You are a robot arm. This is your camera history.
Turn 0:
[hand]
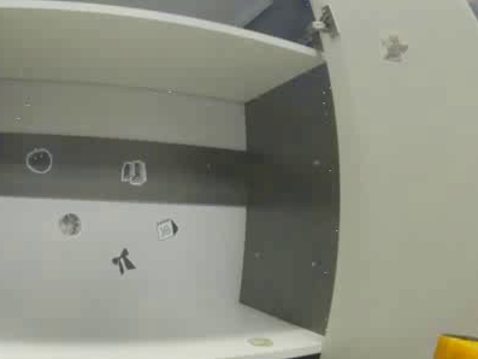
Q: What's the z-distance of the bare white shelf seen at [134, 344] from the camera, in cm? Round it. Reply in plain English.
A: Approximately 39 centimetres.
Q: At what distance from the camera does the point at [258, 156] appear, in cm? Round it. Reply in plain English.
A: 71 centimetres.
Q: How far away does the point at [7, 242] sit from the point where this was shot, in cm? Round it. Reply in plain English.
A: 51 centimetres, roughly.
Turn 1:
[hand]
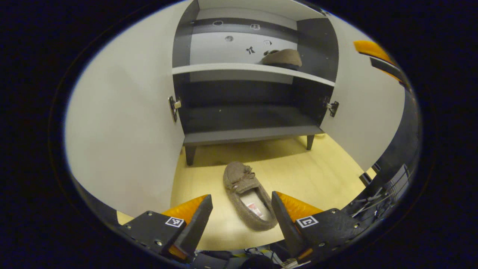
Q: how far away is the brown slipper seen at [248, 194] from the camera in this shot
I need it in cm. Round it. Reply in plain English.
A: It's 27 centimetres away.
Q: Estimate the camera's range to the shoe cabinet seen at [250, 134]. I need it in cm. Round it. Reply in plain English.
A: Close to 33 centimetres.
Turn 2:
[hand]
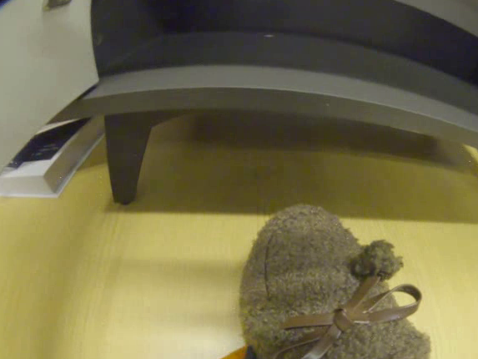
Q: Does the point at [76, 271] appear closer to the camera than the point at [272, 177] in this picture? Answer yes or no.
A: yes
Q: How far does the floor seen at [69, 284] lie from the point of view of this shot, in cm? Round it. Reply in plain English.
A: That's 18 centimetres.
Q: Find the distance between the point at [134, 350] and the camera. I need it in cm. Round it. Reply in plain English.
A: It's 14 centimetres away.
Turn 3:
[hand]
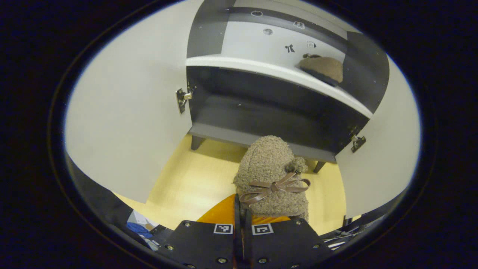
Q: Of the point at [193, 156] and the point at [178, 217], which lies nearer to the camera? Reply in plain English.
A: I'd say the point at [178, 217].
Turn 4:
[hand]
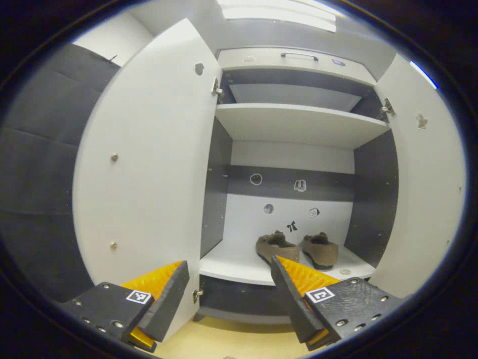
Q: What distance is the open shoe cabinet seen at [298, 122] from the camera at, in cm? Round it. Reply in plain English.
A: About 42 centimetres.
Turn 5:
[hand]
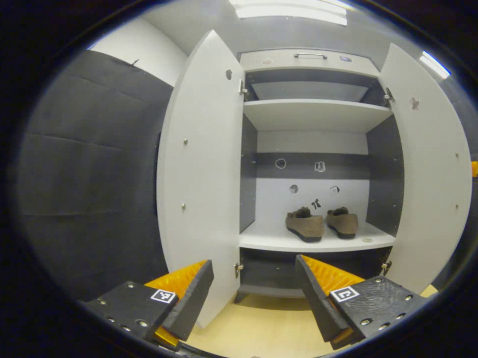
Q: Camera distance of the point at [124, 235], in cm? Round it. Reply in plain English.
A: Somewhere near 70 centimetres.
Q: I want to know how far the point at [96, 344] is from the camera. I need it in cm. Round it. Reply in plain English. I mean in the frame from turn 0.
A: The point at [96, 344] sits about 38 centimetres away.
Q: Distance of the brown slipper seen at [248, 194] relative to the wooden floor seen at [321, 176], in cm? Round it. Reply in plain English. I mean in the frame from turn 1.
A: About 27 centimetres, straight-line.
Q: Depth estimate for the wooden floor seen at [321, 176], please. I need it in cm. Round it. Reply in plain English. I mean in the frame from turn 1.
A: Maybe 33 centimetres.
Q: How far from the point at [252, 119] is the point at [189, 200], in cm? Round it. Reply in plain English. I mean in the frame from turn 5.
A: Somewhere around 48 centimetres.
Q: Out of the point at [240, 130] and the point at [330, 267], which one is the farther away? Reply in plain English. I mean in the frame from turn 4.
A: The point at [240, 130] is further.
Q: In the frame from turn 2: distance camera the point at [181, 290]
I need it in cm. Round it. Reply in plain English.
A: It's 17 centimetres away.
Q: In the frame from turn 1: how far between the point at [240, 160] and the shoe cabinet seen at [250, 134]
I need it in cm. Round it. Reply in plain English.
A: Somewhere around 13 centimetres.
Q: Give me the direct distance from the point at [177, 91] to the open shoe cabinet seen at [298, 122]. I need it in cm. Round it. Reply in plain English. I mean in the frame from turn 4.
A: Best guess: 35 centimetres.
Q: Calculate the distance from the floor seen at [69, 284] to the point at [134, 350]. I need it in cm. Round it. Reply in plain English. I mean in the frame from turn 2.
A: roughly 9 centimetres
